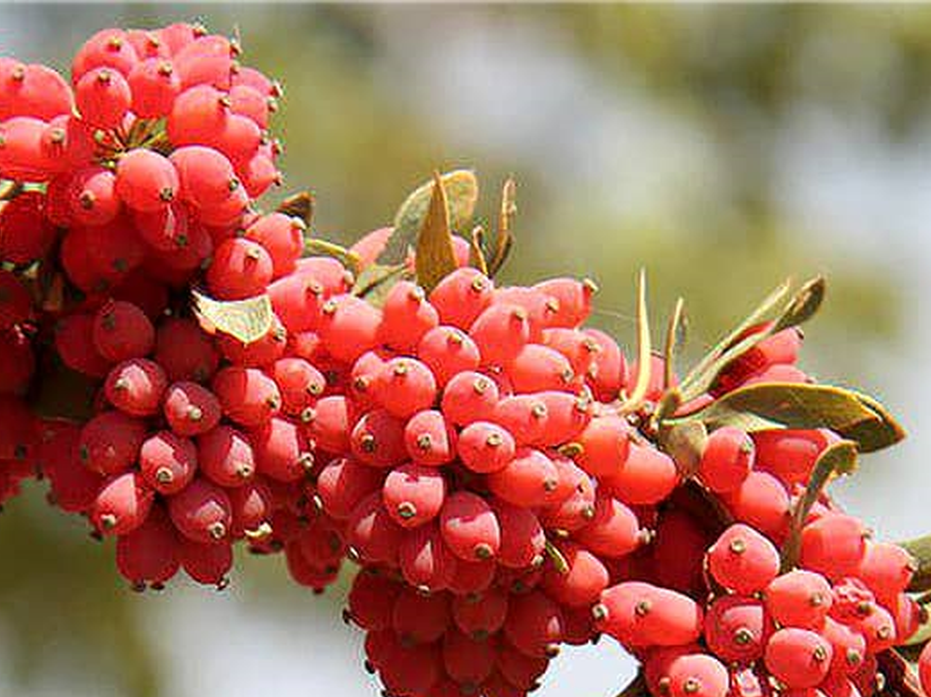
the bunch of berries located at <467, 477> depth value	440 millimetres.
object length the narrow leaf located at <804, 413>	26 millimetres.
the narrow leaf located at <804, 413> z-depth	447 millimetres.
